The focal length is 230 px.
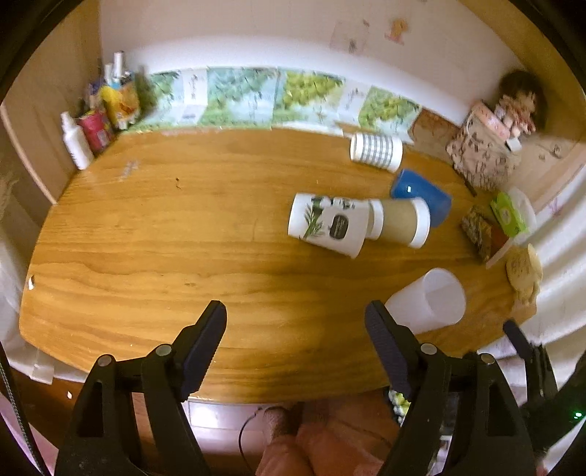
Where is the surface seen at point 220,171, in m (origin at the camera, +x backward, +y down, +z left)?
(-0.321, -0.113, 0.112)

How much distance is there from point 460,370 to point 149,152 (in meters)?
0.470

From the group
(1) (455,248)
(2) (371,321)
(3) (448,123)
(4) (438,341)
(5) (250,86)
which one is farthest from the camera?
(3) (448,123)

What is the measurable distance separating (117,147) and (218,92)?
0.817 feet

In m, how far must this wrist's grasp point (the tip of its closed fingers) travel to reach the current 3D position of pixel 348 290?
0.151

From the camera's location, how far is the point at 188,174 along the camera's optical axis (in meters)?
0.309

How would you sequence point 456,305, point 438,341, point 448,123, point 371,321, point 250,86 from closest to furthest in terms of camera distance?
point 371,321, point 456,305, point 438,341, point 250,86, point 448,123

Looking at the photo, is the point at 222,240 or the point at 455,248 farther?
the point at 455,248

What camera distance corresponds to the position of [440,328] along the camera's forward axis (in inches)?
10.10

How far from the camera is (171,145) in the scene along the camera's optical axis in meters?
0.336

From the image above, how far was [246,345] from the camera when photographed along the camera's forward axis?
0.214m

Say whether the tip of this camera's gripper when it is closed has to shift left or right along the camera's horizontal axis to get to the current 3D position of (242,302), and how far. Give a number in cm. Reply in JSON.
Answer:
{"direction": "left", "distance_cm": 5.5}

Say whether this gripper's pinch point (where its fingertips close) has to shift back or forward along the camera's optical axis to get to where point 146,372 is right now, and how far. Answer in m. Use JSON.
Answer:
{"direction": "back", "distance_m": 0.074}

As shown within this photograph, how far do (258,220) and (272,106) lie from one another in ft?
1.052

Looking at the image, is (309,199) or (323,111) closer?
(309,199)

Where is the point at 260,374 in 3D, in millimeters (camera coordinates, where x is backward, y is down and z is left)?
(-201, 133, 34)

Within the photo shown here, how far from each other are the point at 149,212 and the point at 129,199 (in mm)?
51

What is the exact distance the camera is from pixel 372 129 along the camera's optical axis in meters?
0.475

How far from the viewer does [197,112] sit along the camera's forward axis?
396mm

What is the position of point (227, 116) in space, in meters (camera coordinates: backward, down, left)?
(-0.400, -0.267, 0.137)

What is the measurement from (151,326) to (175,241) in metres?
0.110

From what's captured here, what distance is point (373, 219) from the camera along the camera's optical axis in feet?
0.873

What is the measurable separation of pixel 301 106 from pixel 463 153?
1.505 ft

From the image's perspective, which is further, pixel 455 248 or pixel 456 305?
pixel 455 248

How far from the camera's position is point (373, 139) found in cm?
34.5

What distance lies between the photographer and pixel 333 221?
238 mm

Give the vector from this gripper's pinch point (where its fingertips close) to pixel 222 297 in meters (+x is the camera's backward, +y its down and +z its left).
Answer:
(-0.103, 0.023, 0.077)
